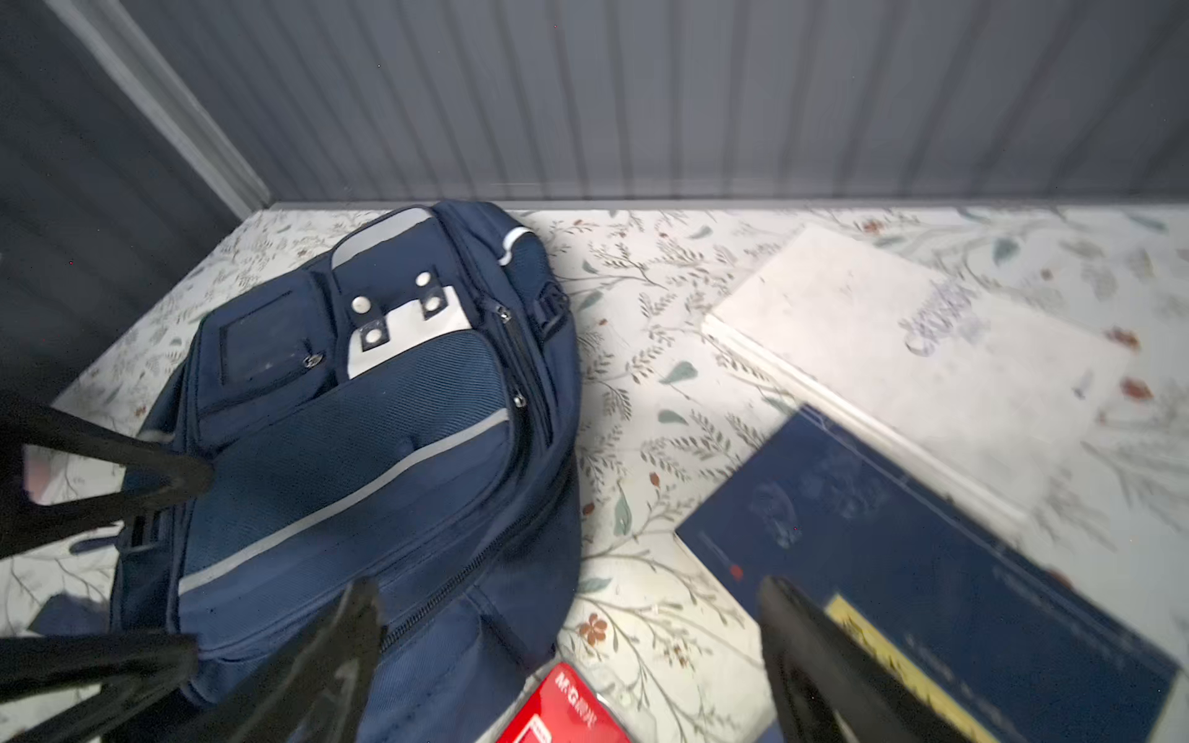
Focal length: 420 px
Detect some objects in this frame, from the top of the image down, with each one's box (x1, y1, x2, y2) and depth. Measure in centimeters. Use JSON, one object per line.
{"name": "navy blue backpack", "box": [111, 202, 580, 741], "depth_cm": 31.4}
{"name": "white book", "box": [703, 227, 1132, 540], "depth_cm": 26.4}
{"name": "dark blue book", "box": [677, 407, 1178, 743], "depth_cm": 20.2}

